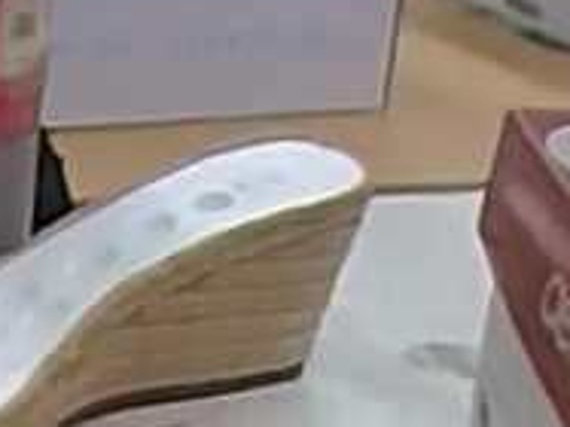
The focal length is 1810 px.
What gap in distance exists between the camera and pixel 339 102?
837 millimetres

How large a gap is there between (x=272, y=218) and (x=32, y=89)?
3.34 inches

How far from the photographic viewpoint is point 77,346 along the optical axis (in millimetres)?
509

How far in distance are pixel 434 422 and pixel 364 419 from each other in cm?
2.2

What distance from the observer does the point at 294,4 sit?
807mm

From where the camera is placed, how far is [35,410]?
0.487m

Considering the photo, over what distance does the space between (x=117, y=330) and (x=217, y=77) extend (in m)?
0.292

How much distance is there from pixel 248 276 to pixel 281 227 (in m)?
0.018

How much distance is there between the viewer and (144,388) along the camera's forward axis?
54.5 centimetres

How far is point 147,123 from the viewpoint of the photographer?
79.8 cm

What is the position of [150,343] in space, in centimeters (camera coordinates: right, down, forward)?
(-4.0, 3.8, 53.3)

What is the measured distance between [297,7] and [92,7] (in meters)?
0.099

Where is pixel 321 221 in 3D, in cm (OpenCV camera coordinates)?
(1.1, 0.2, 54.5)

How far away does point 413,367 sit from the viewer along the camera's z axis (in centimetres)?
59.7

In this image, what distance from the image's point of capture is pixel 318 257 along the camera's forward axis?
0.553 meters

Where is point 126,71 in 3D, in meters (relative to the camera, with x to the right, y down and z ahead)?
(-0.069, -0.062, 0.781)

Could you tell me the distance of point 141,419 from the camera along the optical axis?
543 mm
